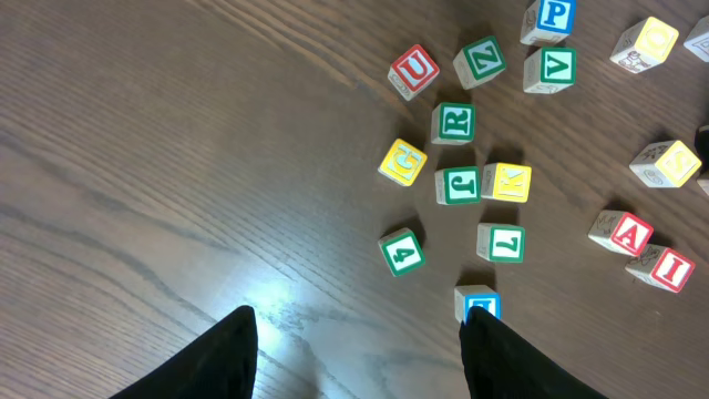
* **distance from fingertips to the cube at (x=663, y=269):** 33.6 cm
* **three-part gripper move to the yellow block at (x=658, y=37):** 25.3 cm right, 6.3 cm up and 25.8 cm forward
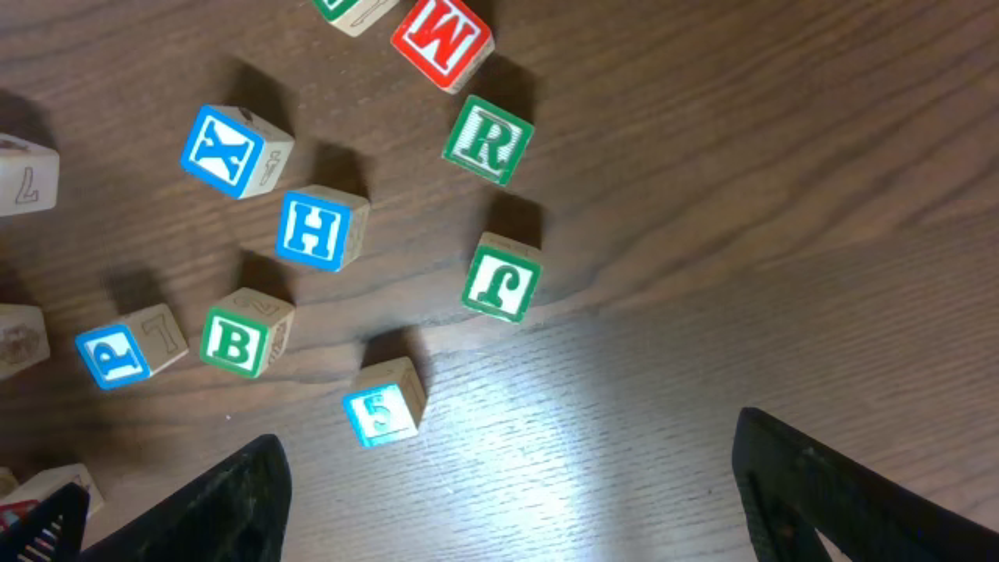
* **distance from fingertips to the green block at (x=490, y=135):** 14.8 cm
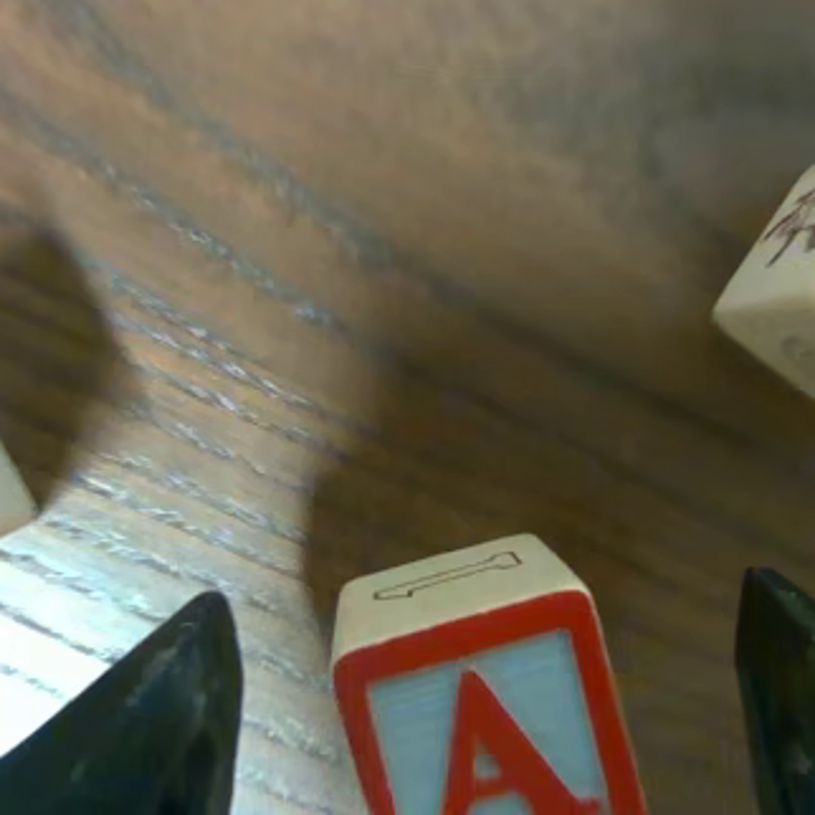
* **distance from fingertips to the block at (x=472, y=666):** 0.7 cm
